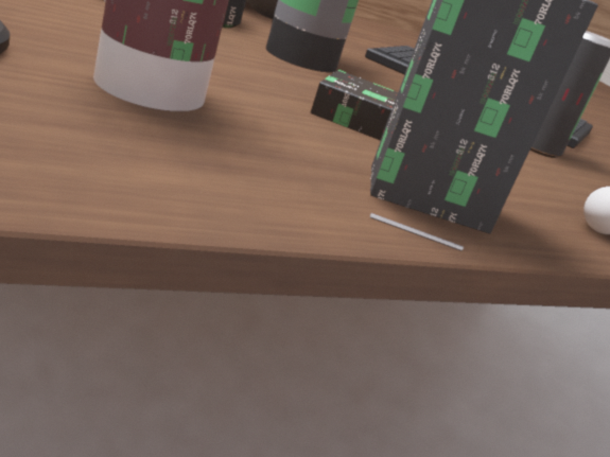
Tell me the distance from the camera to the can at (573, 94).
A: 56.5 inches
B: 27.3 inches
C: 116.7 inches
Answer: B
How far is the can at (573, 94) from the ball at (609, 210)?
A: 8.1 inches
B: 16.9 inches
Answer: A
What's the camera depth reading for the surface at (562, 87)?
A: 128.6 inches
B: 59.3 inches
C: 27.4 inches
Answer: C
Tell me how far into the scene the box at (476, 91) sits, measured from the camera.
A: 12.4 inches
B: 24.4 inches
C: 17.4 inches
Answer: C
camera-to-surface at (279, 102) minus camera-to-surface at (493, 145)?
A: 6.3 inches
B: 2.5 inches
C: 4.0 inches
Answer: A
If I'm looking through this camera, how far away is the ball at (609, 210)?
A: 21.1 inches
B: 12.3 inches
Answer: A
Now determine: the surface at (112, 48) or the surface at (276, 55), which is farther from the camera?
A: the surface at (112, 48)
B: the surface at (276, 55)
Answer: B
